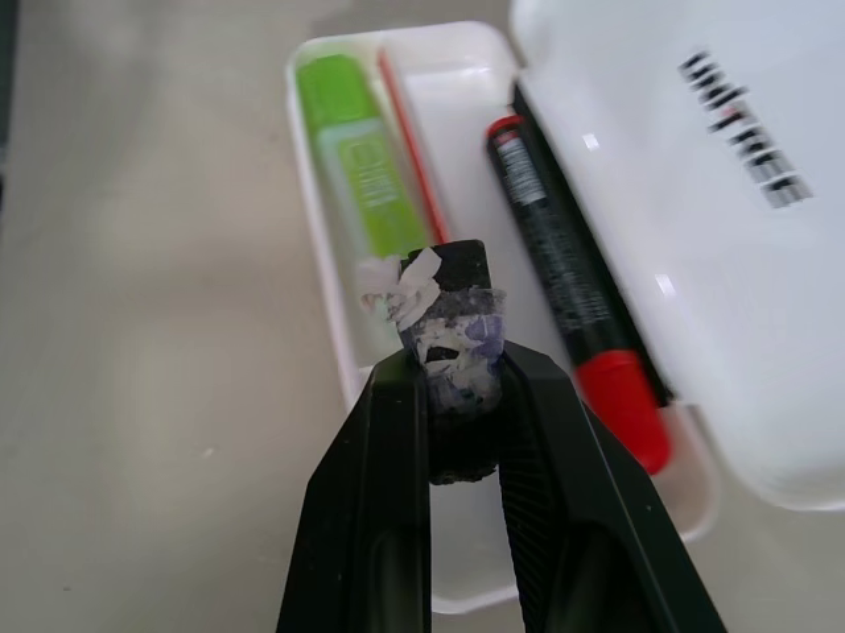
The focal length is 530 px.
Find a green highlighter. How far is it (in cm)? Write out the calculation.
Position in the image: (350, 141)
Endpoints: (325, 171), (390, 145)
Size in pixels = √((390 − 325)² + (171 − 145)²) = 70 px
True size ≈ 2.5 cm
Distance = focal length × true size ÷ size in pixels = 530 × 2.5 ÷ 70 = 18.9 cm
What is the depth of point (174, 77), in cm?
21.3
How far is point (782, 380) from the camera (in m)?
0.13
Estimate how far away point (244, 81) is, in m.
0.21
